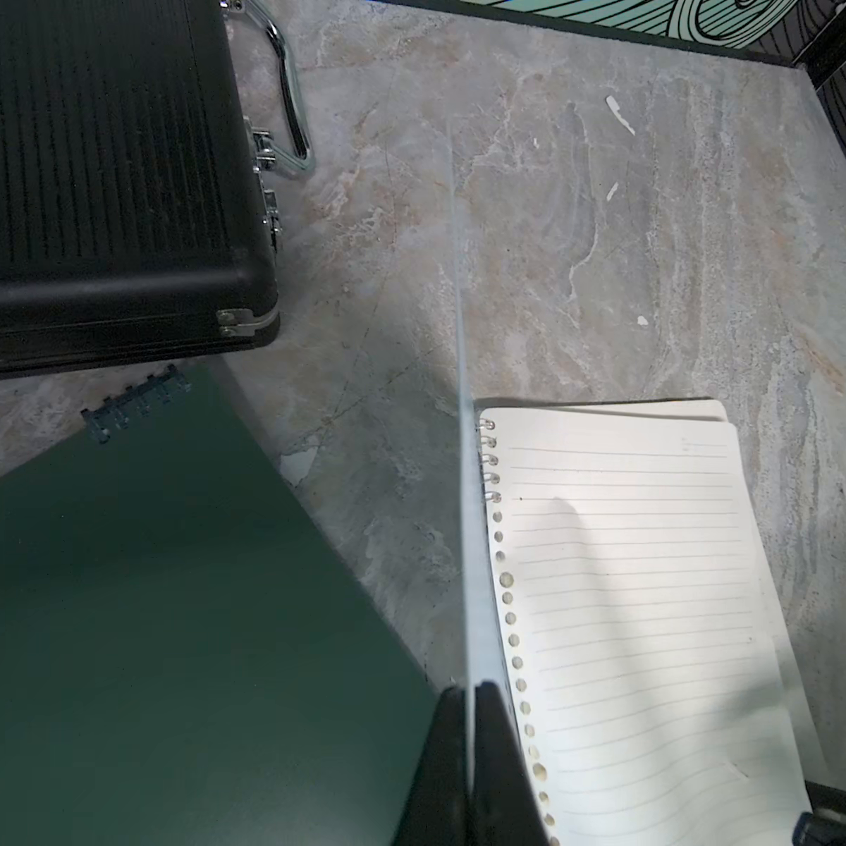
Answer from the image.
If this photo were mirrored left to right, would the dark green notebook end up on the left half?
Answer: No
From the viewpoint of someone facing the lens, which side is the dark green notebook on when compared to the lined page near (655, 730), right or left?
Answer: Right
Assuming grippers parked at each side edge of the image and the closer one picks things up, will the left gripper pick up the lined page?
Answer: No
